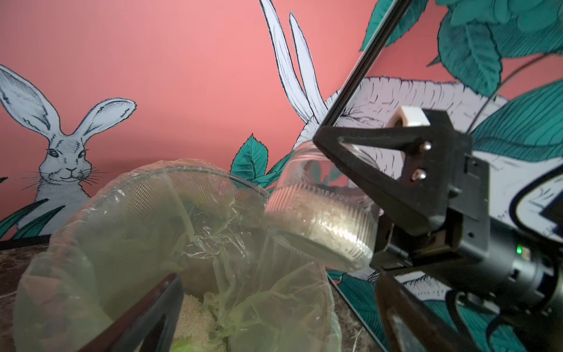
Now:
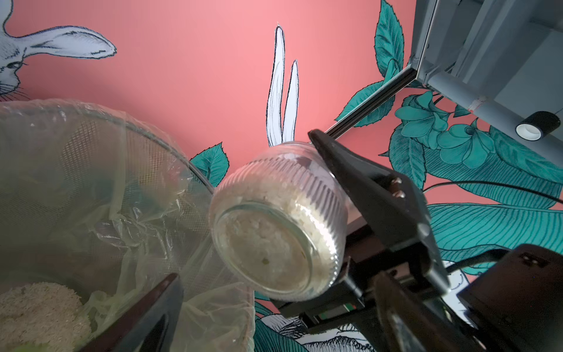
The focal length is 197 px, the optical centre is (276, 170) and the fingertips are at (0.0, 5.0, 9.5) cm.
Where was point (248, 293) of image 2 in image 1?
[319, 271]
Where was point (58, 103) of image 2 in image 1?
[113, 185]
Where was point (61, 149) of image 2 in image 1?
[133, 211]
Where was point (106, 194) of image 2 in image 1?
[179, 226]
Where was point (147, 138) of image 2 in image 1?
[187, 171]
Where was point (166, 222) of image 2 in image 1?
[231, 228]
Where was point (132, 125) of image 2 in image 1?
[171, 168]
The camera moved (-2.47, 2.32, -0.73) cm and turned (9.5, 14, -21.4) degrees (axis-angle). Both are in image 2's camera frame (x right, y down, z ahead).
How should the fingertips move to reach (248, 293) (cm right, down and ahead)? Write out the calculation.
In image 1: (319, 271)
Lens distortion: small, but non-square pixels can throw off triangulation
Estimated depth: about 23.1 cm
Right of the camera: about -3.2 cm
Down from the camera: about 13.5 cm
Offset = (right, down, depth) - fingertips = (-3.2, 13.5, 23.1) - (0.0, 5.0, 9.5) = (-3.2, 8.5, 13.6) cm
If I closed now, would that point be between the fingertips? no
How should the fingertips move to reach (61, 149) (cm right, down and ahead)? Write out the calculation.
In image 1: (133, 211)
Lens distortion: small, but non-square pixels can throw off triangulation
Estimated depth: about 17.9 cm
Right of the camera = (x - centre x) * depth / focal length = (61 - 276) * 17.9 / 197 = -19.5 cm
Down from the camera = (y - centre y) * depth / focal length = (149 - 170) * 17.9 / 197 = -1.9 cm
Offset = (right, down, depth) - fingertips = (-19.5, -1.9, 17.9) - (0.0, 5.0, 9.5) = (-19.5, -6.9, 8.4) cm
If I closed now, would that point be between the fingertips? no
